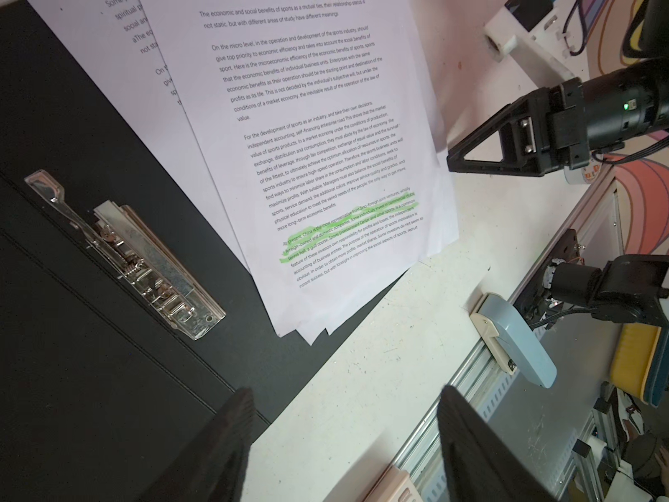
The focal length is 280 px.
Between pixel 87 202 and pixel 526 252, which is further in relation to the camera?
pixel 526 252

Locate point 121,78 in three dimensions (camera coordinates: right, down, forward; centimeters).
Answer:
(-13.3, -10.1, 17.7)

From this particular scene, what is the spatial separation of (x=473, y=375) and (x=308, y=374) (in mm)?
278

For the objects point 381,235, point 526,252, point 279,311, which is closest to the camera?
point 279,311

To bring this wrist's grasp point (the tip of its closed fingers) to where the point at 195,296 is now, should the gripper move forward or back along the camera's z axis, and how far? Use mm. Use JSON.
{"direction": "forward", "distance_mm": 120}

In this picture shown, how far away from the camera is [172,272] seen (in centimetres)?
18.5

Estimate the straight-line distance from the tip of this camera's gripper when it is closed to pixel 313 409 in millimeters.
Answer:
215

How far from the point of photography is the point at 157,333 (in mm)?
206

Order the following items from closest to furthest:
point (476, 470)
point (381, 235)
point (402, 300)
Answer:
point (476, 470) < point (381, 235) < point (402, 300)

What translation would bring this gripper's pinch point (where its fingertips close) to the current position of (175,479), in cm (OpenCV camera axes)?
(-3.5, -0.4, -3.4)

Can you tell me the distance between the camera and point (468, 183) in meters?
0.353

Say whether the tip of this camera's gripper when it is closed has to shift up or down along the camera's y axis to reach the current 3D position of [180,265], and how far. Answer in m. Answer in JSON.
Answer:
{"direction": "up", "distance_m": 0.040}

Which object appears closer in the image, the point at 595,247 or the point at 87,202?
the point at 87,202

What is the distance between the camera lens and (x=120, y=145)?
182mm

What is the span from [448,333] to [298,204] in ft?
0.871

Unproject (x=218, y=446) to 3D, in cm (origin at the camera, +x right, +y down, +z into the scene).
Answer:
(-2.9, 4.5, 7.1)

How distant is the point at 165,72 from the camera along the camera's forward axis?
0.188m

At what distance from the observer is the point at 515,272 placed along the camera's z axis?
0.437m

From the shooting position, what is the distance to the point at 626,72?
8.75 inches

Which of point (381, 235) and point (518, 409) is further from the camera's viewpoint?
point (518, 409)

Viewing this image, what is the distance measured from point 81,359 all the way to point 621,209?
0.923 meters

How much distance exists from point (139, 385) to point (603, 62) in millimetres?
799

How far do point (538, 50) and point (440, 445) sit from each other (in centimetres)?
44.6

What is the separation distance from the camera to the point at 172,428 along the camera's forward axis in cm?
22.0

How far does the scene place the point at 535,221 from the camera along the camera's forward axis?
0.446 m

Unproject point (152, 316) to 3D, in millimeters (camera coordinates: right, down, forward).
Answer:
(-129, 44, 204)

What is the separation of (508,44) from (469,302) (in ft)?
0.921
